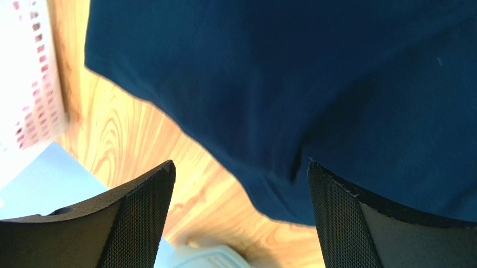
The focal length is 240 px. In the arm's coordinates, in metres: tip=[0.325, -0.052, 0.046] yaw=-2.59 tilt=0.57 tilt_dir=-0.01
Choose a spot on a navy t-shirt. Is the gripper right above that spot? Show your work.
Navy t-shirt: at (332, 82)
Going straight down, the gripper lands at: (263, 140)
Offset right in the picture ≈ 0.038 m
Offset up in the picture ≈ 0.050 m
Picture right, in the arm's axes = (cos(yaw), sin(yaw)) = (cos(-2.59), sin(-2.59)) = (-0.852, -0.524)
Picture up, in the arm's axes = (-sin(yaw), cos(yaw)) = (0.524, -0.852)
Move = offset right · picture right + offset up · picture up = 0.038 · (-0.852, -0.524) + 0.050 · (0.524, -0.852) = (-0.006, -0.063) m
New position = tip + move = (0.325, -0.052) + (-0.006, -0.063) = (0.319, -0.115) m
Length of the move = √((-0.006)² + (-0.063)²) = 0.063 m
Lined up (within 0.02 m)? 0.063 ≥ 0.02, so no
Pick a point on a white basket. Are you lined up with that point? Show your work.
White basket: at (32, 109)
Going straight down, the gripper lands at: (263, 140)
Offset right in the picture ≈ -0.225 m
Offset up in the picture ≈ -0.011 m (measured parallel to the ground, though from here the point appears above the landing spot)
Picture right, in the arm's axes = (cos(yaw), sin(yaw)) = (cos(-2.59), sin(-2.59)) = (-0.852, -0.524)
Picture up, in the arm's axes = (-sin(yaw), cos(yaw)) = (0.524, -0.852)
Move = offset right · picture right + offset up · picture up = -0.225 · (-0.852, -0.524) + (-0.011) · (0.524, -0.852) = (0.186, 0.127) m
New position = tip + move = (0.325, -0.052) + (0.186, 0.127) = (0.511, 0.075) m
Length of the move = √(0.186² + 0.127²) = 0.225 m
Lined up (within 0.02 m)? 0.225 ≥ 0.02, so no
